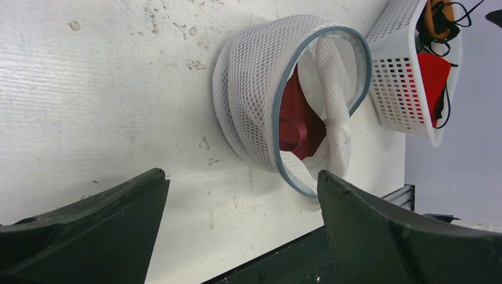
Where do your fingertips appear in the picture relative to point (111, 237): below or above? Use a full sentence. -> The fingertips appear above point (111, 237) in the picture.
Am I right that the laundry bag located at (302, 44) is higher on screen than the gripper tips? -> Yes.
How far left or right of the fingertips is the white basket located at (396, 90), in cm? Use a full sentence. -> The lateral offset of the white basket located at (396, 90) from the gripper fingertips is 26.7 centimetres to the right.
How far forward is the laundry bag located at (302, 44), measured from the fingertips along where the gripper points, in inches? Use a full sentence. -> The approach-axis offset between the TCP and the laundry bag located at (302, 44) is 2.9 inches.
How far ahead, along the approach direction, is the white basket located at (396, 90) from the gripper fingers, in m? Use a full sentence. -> The white basket located at (396, 90) lies ahead of the gripper tips, along the gripper axis, by 0.289 metres.
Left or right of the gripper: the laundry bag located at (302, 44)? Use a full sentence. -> Relative to my fingers, the laundry bag located at (302, 44) is on my right.
